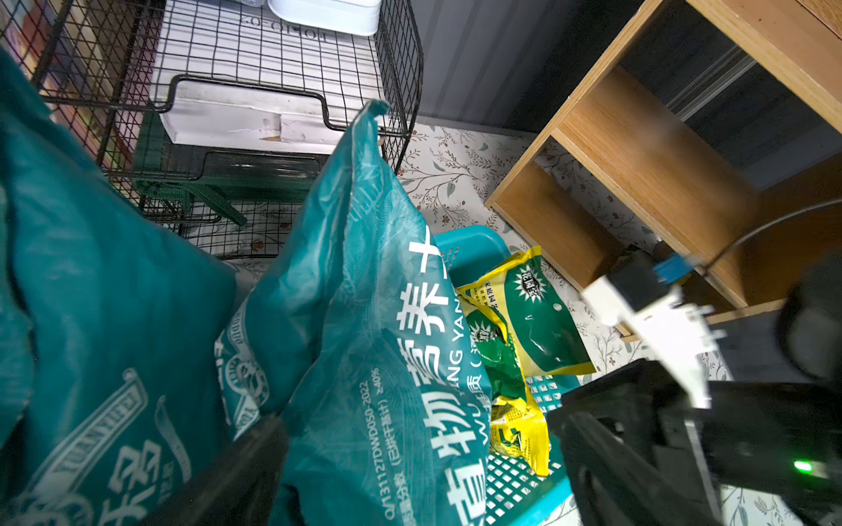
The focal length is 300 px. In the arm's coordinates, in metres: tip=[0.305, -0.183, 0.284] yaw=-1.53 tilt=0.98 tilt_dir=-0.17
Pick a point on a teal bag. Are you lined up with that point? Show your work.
Teal bag: pixel (366, 439)
Going straight down, the gripper lands at: (392, 429)
Gap right in the picture ≈ -0.011 m
Gap up in the picture ≈ -0.004 m
Picture right, in the arm's axes = (cos(yaw), sin(yaw)) = (cos(-1.53), sin(-1.53)) = (0.041, -0.999)
Picture up, in the arm's axes = (-sin(yaw), cos(yaw)) = (0.999, 0.041)
Move = gap right × picture right + gap up × picture up = -0.011 × (0.041, -0.999) + (-0.004) × (0.999, 0.041) = (-0.004, 0.011) m
New position = tip + move = (0.305, -0.183) + (-0.004, 0.011) = (0.301, -0.172) m
Length of the move = √((-0.004)² + 0.011²) = 0.012 m
Lined up (within 0.02 m)? 0.012 < 0.02, so yes
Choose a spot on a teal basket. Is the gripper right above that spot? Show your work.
Teal basket: pixel (524, 495)
Going straight down, the gripper lands at: (392, 429)
Gap right in the picture ≈ 0.154 m
Gap up in the picture ≈ -0.052 m
Picture right, in the arm's axes = (cos(yaw), sin(yaw)) = (cos(-1.53), sin(-1.53)) = (0.041, -0.999)
Picture up, in the arm's axes = (-sin(yaw), cos(yaw)) = (0.999, 0.041)
Move = gap right × picture right + gap up × picture up = 0.154 × (0.041, -0.999) + (-0.052) × (0.999, 0.041) = (-0.046, -0.156) m
New position = tip + move = (0.305, -0.183) + (-0.046, -0.156) = (0.259, -0.339) m
Length of the move = √((-0.046)² + (-0.156)²) = 0.163 m
Lined up (within 0.02 m)? 0.163 ≥ 0.02, so no
